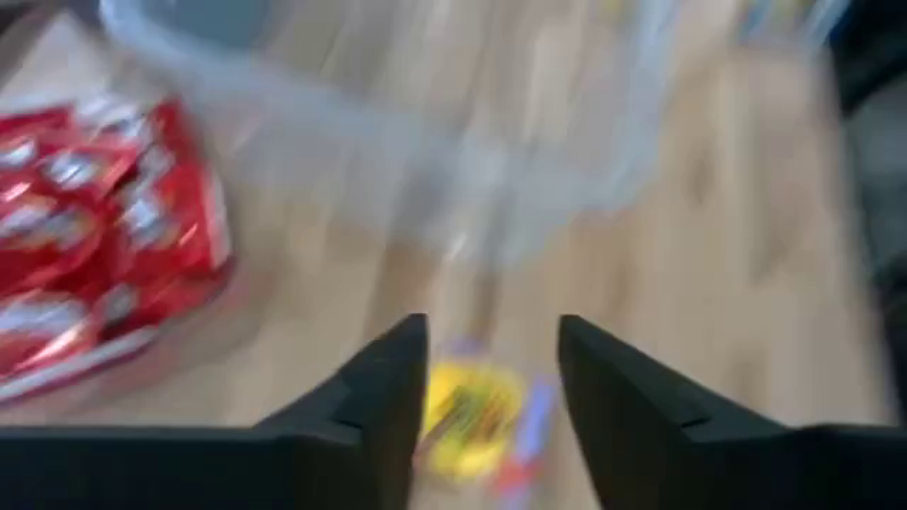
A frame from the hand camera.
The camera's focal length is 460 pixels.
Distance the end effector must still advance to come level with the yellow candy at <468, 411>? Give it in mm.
148 mm.
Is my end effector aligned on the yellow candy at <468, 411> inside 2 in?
no
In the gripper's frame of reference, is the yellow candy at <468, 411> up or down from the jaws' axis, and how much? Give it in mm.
Down 138 mm.
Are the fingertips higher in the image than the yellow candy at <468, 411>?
Yes.
